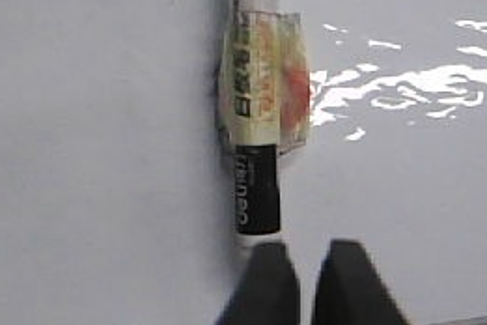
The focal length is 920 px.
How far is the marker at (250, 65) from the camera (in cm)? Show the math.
Real span ≈ 1.5 cm
Endpoints: (230, 66), (278, 65)
Span in pixels = √((278 - 230)² + (66 - 65)²) = 48 px
Distance = focal length × real span / span in pixels = 920 × 1.5 / 48 = 28.8 cm
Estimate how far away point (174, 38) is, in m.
0.300
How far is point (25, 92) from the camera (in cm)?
29.4
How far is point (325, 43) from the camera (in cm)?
30.6
